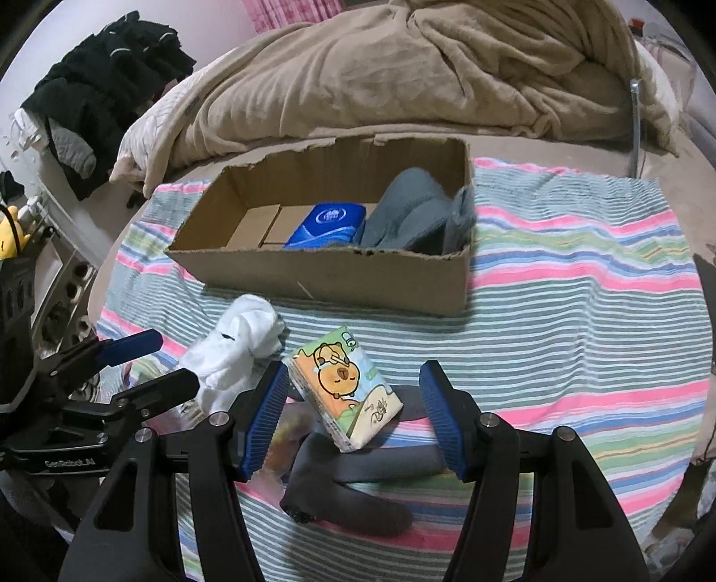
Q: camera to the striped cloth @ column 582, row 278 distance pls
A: Along the camera's viewing axis, the striped cloth @ column 582, row 278 is 0.144 metres out.
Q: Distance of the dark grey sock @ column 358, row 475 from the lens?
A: Relative to the camera, the dark grey sock @ column 358, row 475 sits at a depth of 0.127 metres.
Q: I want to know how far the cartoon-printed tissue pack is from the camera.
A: The distance between the lens and the cartoon-printed tissue pack is 0.142 metres.
